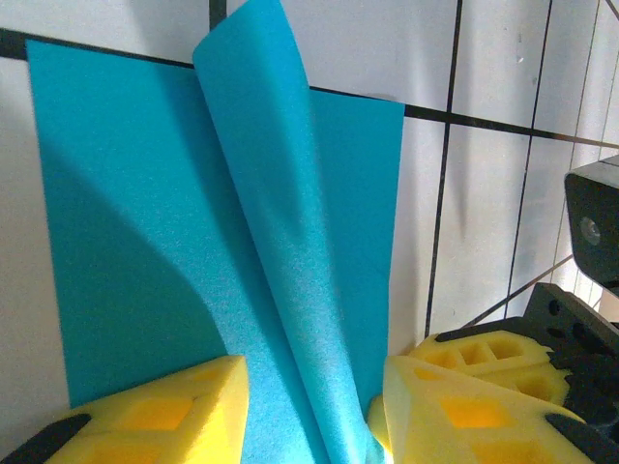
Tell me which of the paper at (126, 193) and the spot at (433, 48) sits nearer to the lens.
paper at (126, 193)
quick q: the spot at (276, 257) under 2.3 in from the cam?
No
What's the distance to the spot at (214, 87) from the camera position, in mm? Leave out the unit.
71
